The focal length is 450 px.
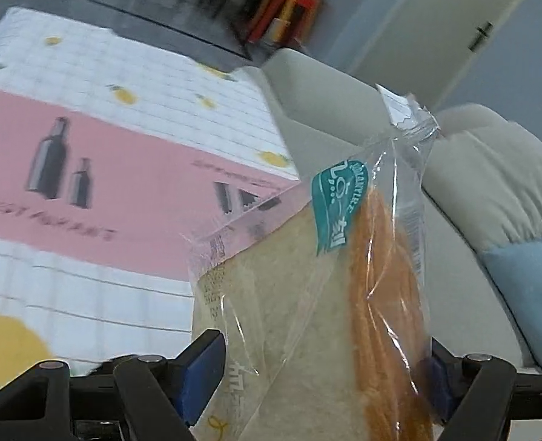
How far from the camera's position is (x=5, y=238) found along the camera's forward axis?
0.400 meters

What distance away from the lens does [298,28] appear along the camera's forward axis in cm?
276.8

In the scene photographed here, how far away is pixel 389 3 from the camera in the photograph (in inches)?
95.04

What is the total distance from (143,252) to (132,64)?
51.0 centimetres

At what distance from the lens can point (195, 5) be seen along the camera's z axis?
3165mm

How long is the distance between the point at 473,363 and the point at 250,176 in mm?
661

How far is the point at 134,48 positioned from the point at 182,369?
3.081ft

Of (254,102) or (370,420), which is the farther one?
(254,102)

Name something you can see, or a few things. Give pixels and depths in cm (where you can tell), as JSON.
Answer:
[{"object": "pale sofa", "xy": [467, 280], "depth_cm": 83.4}, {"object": "wrapped sandwich", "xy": [317, 311]}]

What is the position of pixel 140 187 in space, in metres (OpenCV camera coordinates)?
(-0.171, -0.043, 0.576)

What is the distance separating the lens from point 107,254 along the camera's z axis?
0.462m

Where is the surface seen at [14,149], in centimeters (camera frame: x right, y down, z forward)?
(-32.2, -8.9, 49.7)

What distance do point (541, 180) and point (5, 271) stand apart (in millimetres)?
1139

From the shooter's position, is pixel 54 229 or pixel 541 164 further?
pixel 541 164

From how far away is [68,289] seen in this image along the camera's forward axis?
0.402 meters

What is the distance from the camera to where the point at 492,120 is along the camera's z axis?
4.203 feet

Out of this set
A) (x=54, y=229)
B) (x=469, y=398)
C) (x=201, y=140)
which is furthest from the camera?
(x=201, y=140)

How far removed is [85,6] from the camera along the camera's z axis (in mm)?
2122
